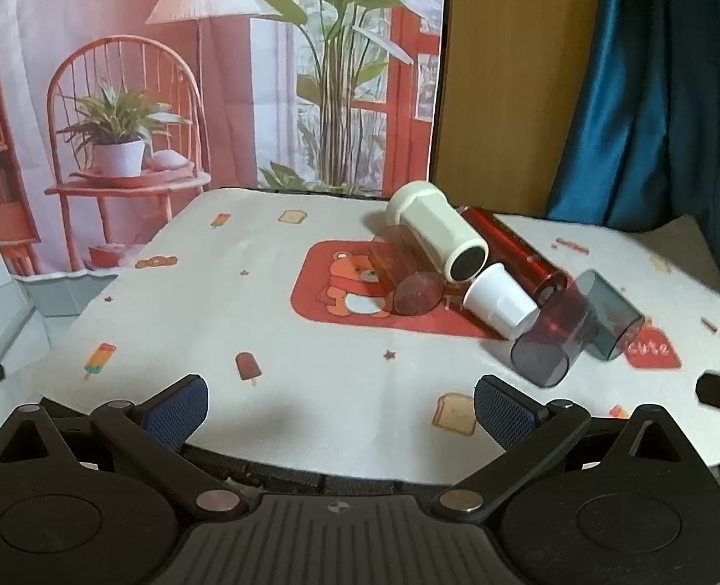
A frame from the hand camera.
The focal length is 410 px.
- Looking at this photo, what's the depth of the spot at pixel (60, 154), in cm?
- 78.2 centimetres
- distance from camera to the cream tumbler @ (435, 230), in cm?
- 51.1 centimetres
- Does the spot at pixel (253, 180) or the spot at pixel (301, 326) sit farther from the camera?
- the spot at pixel (253, 180)
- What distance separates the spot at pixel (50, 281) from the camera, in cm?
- 100.3 centimetres
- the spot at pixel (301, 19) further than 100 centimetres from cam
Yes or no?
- no
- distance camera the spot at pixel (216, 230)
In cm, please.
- 61.0 centimetres
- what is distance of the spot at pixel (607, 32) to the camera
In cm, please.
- 48.0 centimetres
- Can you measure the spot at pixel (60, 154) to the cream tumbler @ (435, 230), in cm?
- 91.2 centimetres
